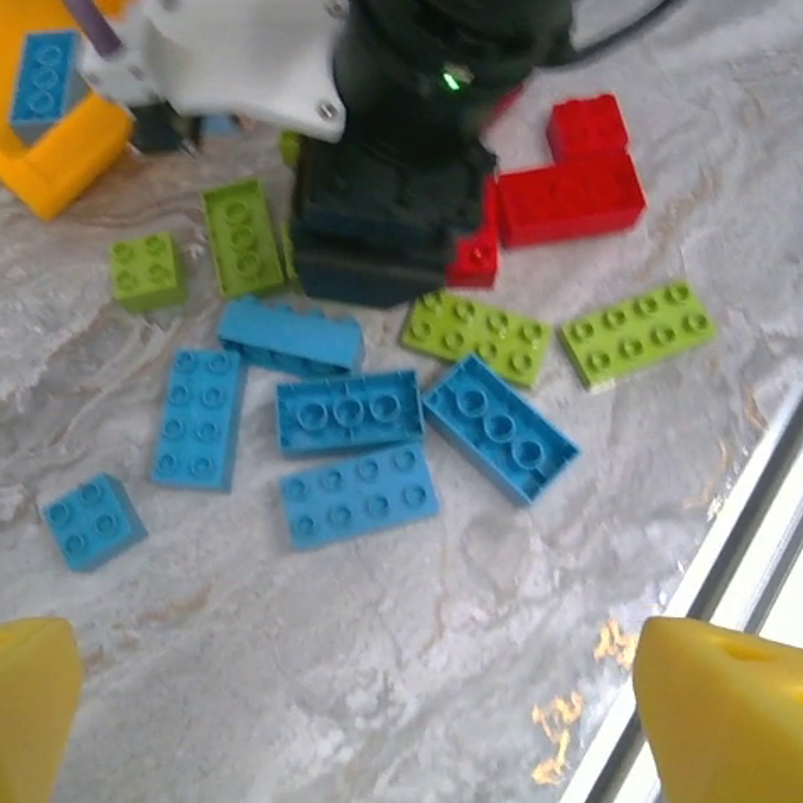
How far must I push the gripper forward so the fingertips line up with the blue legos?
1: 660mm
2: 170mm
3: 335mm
2
